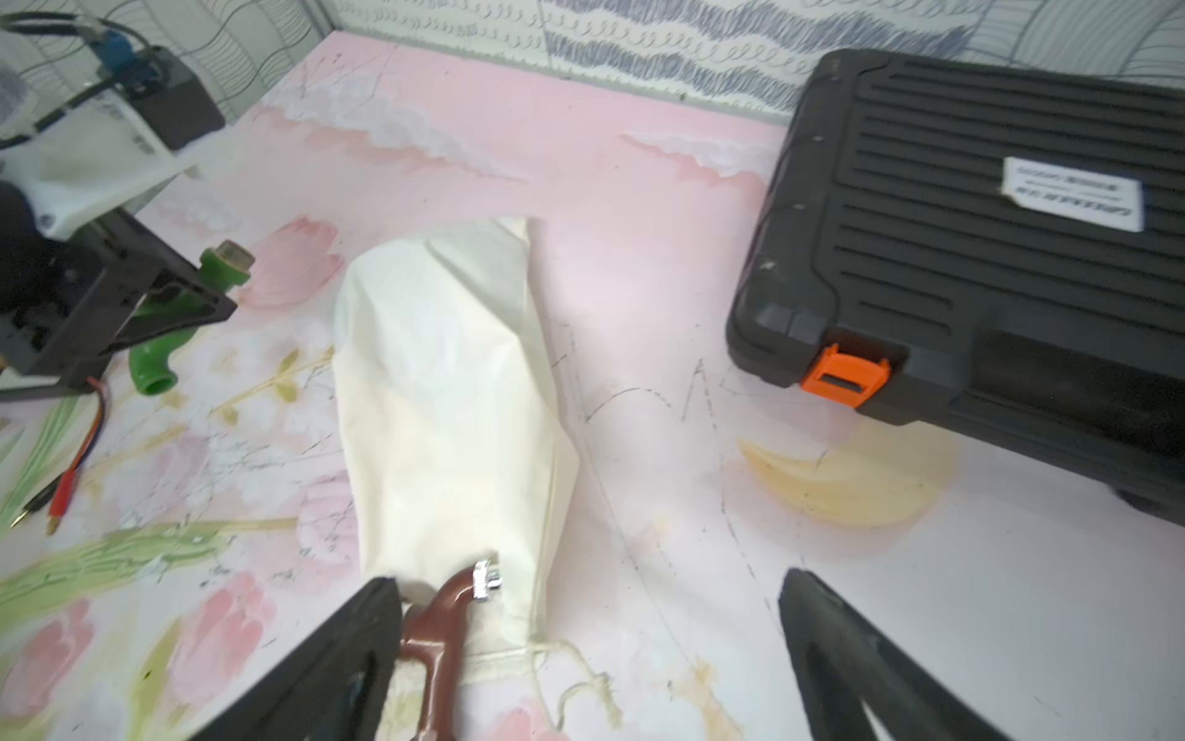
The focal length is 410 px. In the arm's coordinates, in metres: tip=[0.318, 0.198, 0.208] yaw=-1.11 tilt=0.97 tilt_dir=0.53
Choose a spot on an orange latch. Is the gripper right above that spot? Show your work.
Orange latch: at (844, 375)
Going straight down, the gripper lands at: (618, 603)
Offset right in the picture ~ 0.143 m
Offset up in the picture ~ 0.115 m
Picture right, in the arm's axes = (cos(yaw), sin(yaw)) = (cos(-1.11), sin(-1.11)) = (0.445, -0.896)
Picture up, in the arm's axes = (-sin(yaw), cos(yaw)) = (0.896, 0.445)
Move = offset right * picture right + offset up * picture up = 0.143 * (0.445, -0.896) + 0.115 * (0.896, 0.445) = (0.167, -0.077) m
New position = tip + move = (0.318, 0.198) + (0.167, -0.077) = (0.485, 0.121) m
Distance to move = sqrt(0.167**2 + (-0.077)**2) = 0.184 m
Lined up (within 0.02 m)? 0.184 >= 0.02, so no
